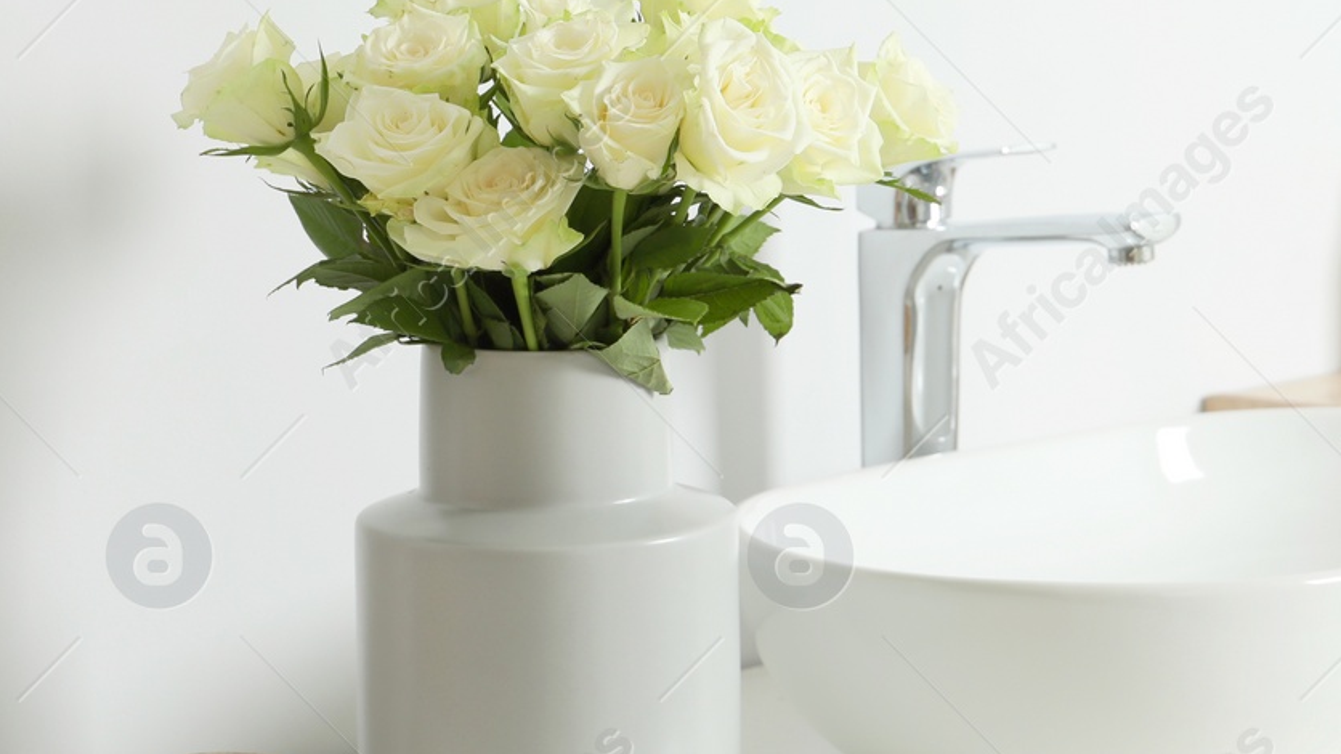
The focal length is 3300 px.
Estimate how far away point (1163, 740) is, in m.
1.362
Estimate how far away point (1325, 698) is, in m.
1.385
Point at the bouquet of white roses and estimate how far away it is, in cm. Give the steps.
Position in the image: (565, 151)
Endpoints: (210, 151), (950, 143)
Size in pixels = √((950 − 210)² + (151 − 143)²) = 740 px
Physical size ≈ 28.6 cm
Depth = focal length × physical size / size in pixels = 3300 × 28.6 / 740 = 127.5 cm
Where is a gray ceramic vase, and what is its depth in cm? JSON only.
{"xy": [546, 655], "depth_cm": 128.2}
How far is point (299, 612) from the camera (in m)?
1.480
